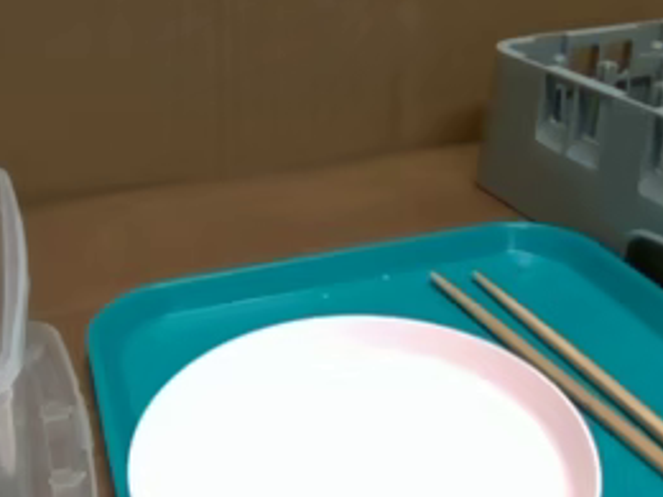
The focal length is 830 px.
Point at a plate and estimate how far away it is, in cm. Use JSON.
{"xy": [368, 472], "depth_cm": 34.6}
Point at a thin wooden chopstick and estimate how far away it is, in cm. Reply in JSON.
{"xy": [651, 421], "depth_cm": 37.0}
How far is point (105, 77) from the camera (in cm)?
57.0
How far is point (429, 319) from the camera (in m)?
0.454
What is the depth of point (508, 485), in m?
0.338
